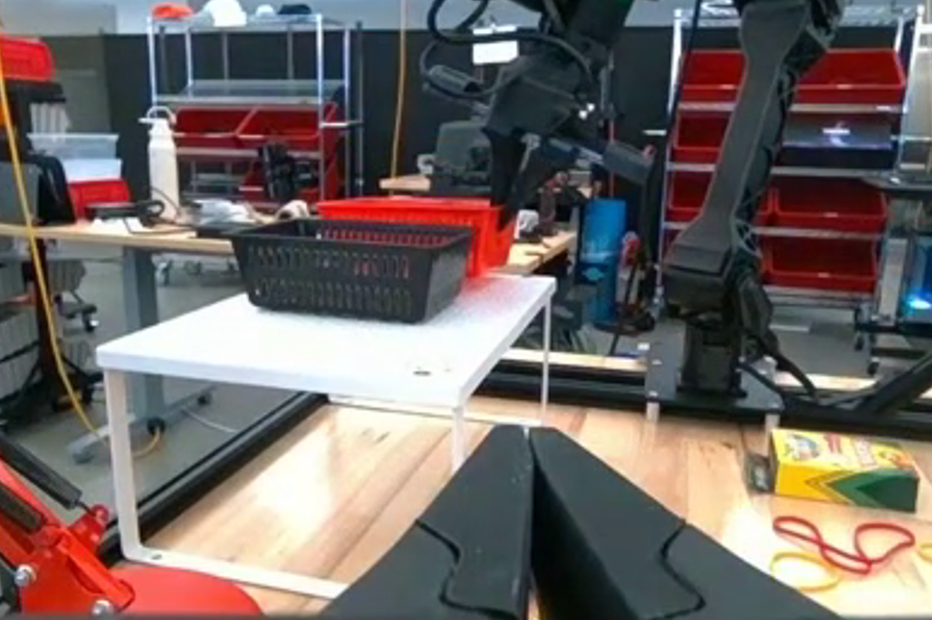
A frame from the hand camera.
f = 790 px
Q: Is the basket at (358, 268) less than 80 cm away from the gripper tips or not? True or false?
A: True.
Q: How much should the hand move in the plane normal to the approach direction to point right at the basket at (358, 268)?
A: Left by 7.6 cm; down by 8.0 cm.
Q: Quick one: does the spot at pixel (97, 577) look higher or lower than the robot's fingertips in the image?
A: Lower.
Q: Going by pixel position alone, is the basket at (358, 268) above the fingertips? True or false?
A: True.
